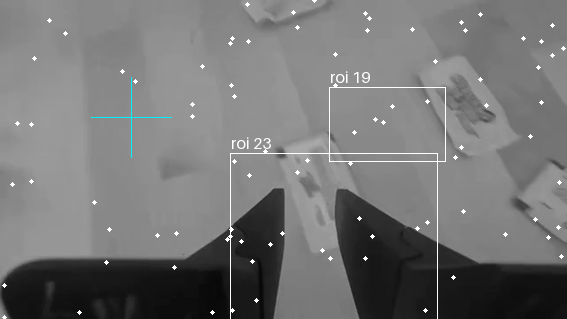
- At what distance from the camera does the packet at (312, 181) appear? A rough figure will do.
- 16 cm
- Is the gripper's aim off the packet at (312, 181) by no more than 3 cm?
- yes
